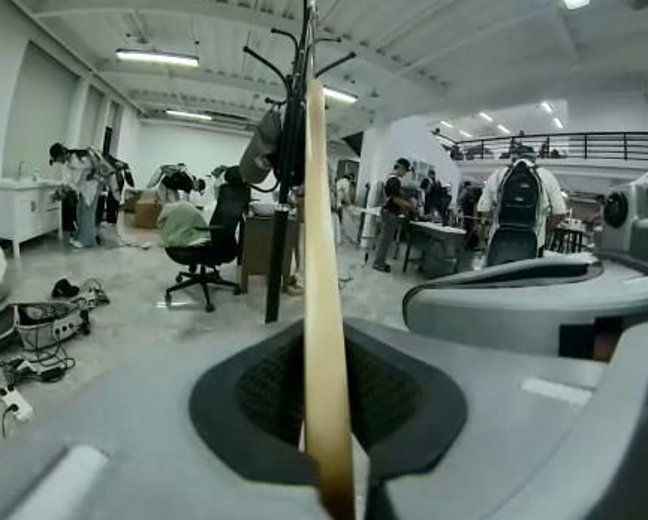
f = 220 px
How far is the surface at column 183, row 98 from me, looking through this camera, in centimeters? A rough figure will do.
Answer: 374 cm
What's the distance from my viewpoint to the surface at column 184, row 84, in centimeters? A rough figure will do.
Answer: 318 cm
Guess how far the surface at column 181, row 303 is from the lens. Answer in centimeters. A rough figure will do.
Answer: 178 cm
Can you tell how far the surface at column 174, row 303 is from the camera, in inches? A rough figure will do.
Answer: 69 in
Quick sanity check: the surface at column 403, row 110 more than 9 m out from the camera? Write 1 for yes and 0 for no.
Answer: 0
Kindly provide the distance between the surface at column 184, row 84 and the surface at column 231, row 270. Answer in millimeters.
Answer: 3984 mm
